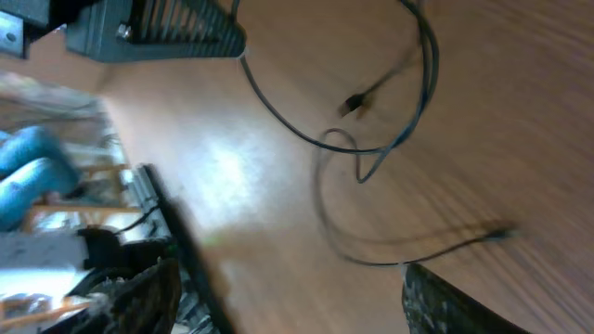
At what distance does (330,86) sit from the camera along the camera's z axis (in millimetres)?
373

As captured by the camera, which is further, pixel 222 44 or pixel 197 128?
pixel 197 128

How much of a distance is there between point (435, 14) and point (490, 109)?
116 mm

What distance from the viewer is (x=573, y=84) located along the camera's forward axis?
240 mm

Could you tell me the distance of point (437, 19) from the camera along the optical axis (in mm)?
306

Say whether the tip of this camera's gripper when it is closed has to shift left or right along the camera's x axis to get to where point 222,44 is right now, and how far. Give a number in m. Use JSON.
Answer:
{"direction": "left", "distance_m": 0.042}

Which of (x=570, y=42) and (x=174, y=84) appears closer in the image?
(x=570, y=42)

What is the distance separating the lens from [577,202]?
0.759 feet

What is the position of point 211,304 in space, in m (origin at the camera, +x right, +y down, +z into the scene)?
(-0.123, 0.206, 0.444)

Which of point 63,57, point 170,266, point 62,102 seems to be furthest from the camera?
point 62,102

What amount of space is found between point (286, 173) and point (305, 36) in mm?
185

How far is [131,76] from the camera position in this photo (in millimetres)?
693

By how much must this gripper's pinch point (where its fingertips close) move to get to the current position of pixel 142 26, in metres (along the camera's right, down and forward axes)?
(-0.080, -0.109, 0.064)

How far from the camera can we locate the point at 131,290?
0.228 feet

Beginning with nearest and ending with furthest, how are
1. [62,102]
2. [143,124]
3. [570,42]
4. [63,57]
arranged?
[570,42] → [143,124] → [63,57] → [62,102]

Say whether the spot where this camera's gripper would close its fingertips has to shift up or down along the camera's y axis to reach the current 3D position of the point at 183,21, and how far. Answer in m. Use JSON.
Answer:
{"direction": "up", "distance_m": 0.114}

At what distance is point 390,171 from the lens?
1.047 feet

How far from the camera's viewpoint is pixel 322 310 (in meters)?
0.349

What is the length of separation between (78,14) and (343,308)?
0.339 m

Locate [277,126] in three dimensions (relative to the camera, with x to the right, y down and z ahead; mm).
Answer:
(-24, -54, 418)

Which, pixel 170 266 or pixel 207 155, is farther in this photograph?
pixel 207 155

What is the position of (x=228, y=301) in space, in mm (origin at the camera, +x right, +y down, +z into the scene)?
(-96, 198, 438)

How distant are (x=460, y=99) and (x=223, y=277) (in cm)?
38.8

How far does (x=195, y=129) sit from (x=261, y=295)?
0.297 meters

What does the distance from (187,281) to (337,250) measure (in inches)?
10.00

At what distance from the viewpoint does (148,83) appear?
0.640m

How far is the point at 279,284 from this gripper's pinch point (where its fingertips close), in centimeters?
31.7
